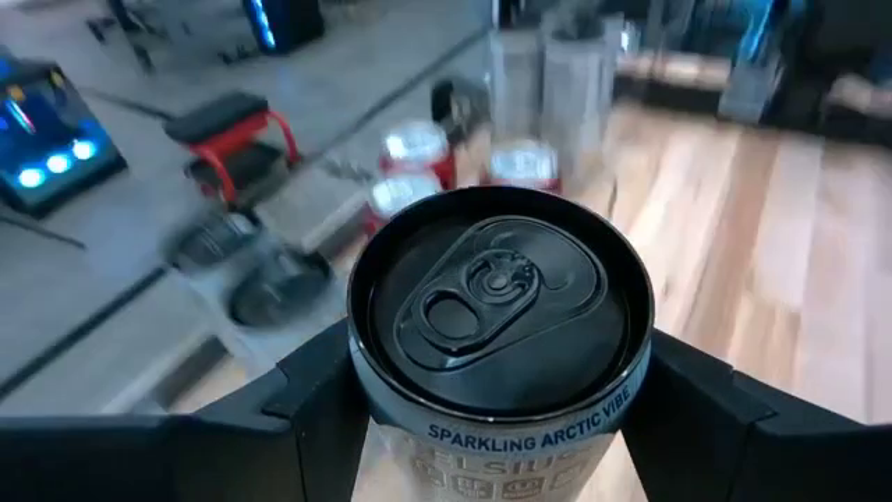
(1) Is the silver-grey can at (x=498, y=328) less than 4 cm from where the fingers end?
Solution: Yes
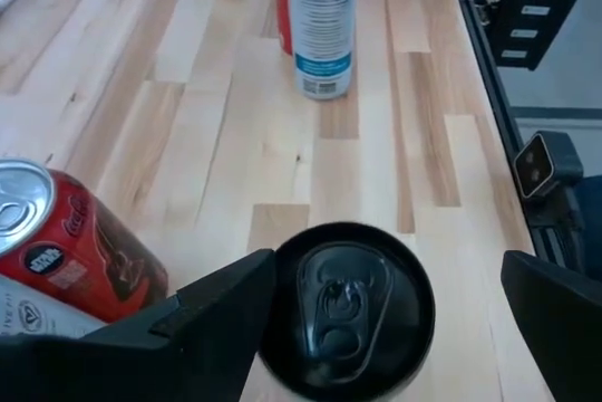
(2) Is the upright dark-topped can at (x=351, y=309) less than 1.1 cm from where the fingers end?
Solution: No
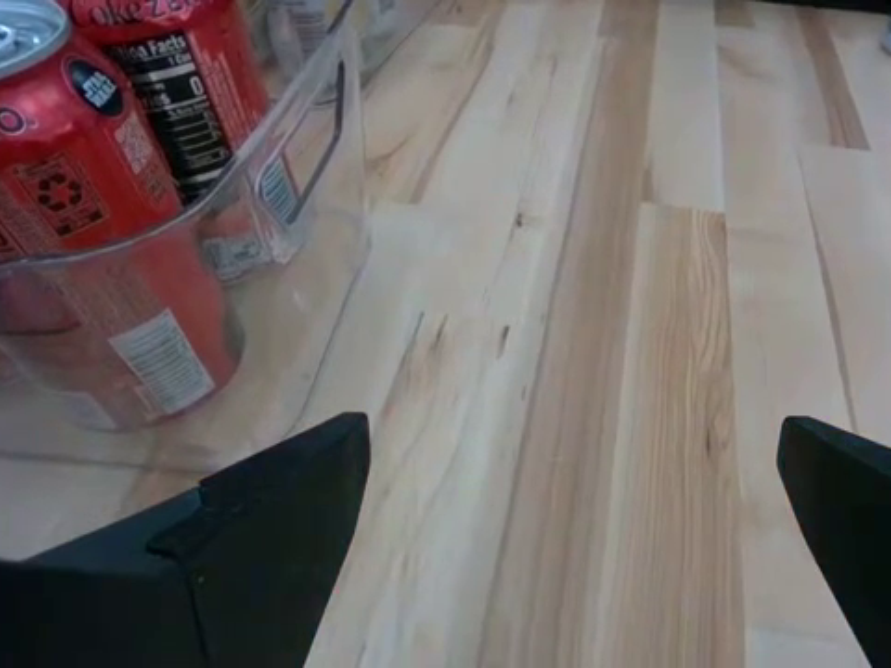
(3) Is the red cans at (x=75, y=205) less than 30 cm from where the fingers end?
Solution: Yes
